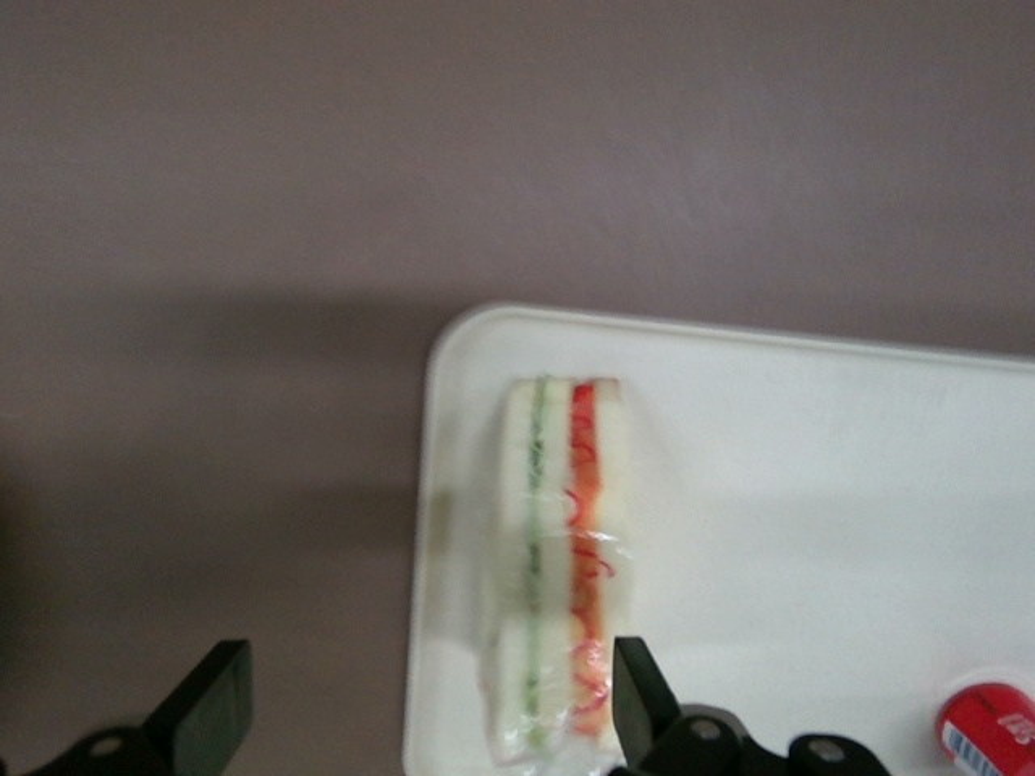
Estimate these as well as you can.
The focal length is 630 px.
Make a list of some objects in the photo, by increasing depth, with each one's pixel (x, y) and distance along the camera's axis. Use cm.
- wrapped sandwich: [557, 579]; 22.7 cm
- red soda can: [987, 729]; 29.4 cm
- white tray: [838, 537]; 29.4 cm

